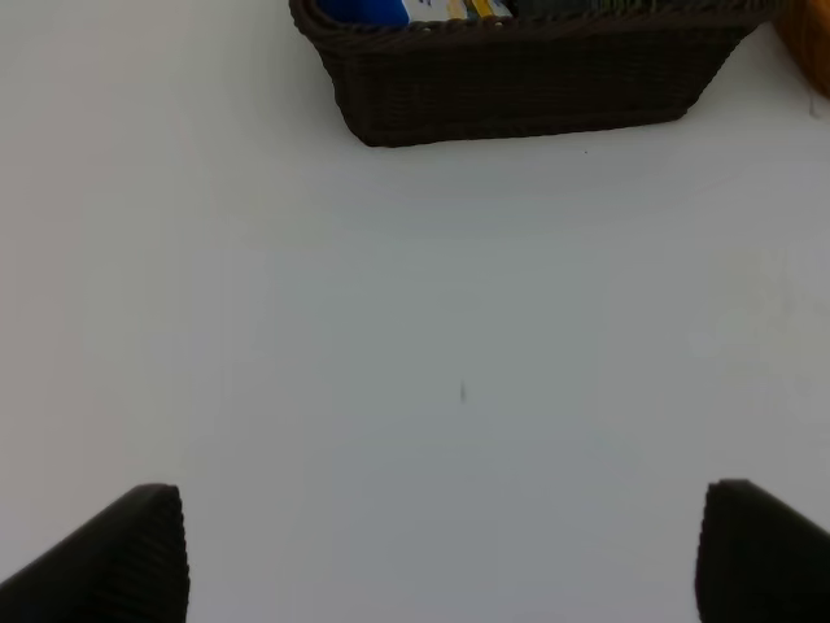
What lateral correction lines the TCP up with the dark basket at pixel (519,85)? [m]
About 0.058 m to the right, I think.
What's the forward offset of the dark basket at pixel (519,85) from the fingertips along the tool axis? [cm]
I'd say 39.7 cm.
